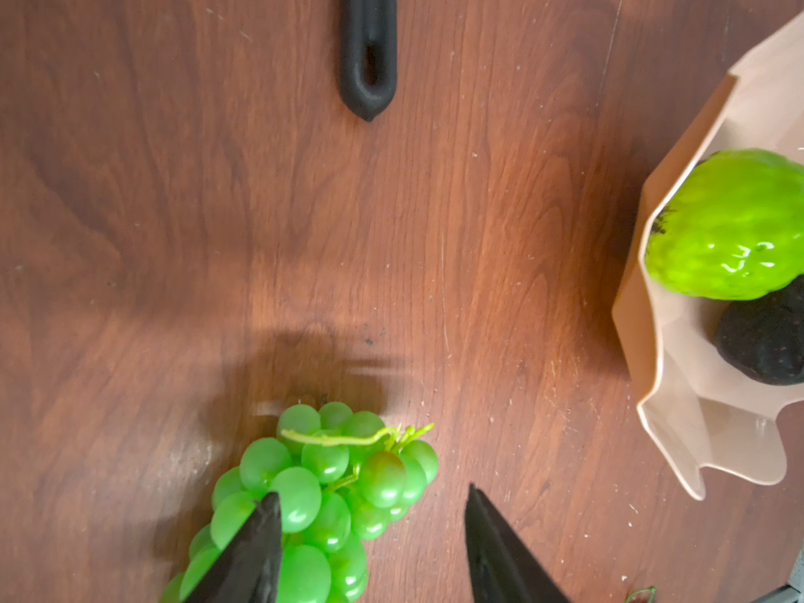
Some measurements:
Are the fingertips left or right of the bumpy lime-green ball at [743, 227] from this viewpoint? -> left
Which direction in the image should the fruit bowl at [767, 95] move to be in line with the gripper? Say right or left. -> left
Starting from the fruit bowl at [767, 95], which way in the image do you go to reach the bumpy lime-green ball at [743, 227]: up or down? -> down
